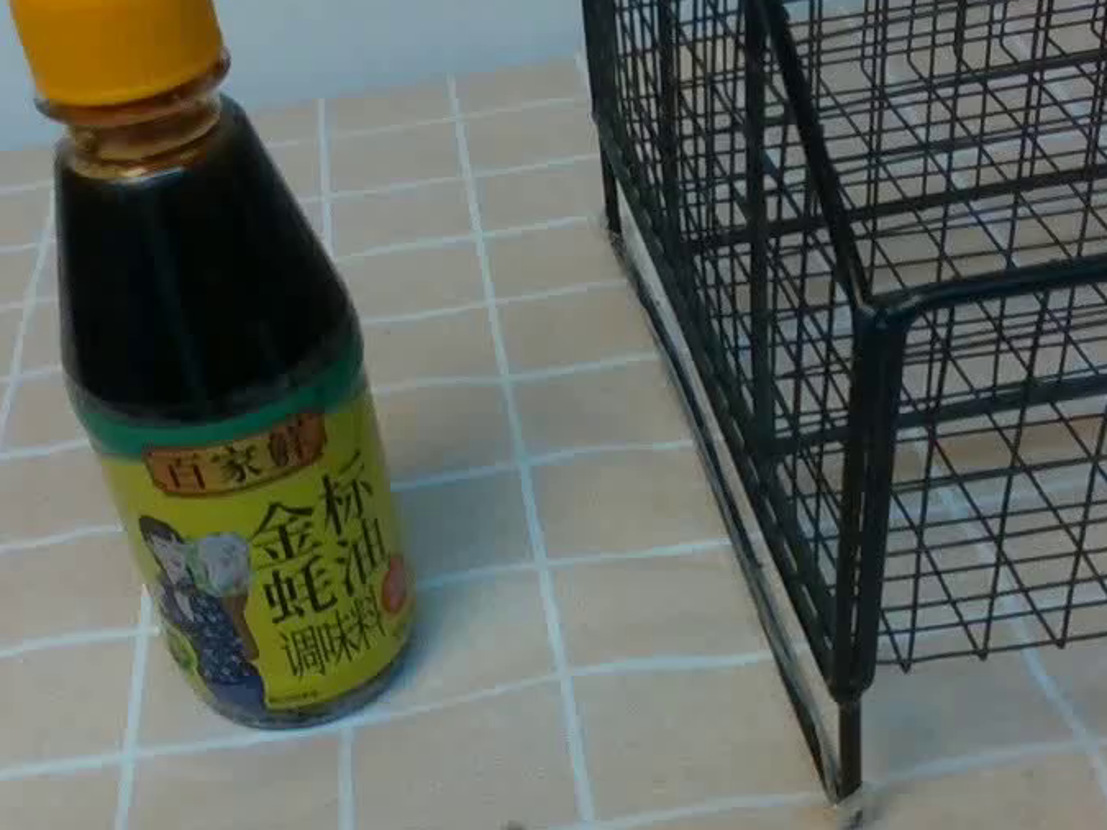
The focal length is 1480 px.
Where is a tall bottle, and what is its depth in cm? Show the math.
Pixel: (214, 338)
Edge pixels: (63, 366), (351, 305)
Size in the image = sqrt((351 - 63)**2 + (366 - 305)**2) = 294 px
Real size ~ 5.3 cm
Depth = focal length * real size / size in the image = 1480 * 5.3 / 294 = 26.7 cm
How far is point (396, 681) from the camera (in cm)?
32.8
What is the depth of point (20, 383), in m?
0.442
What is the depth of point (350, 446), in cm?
28.1
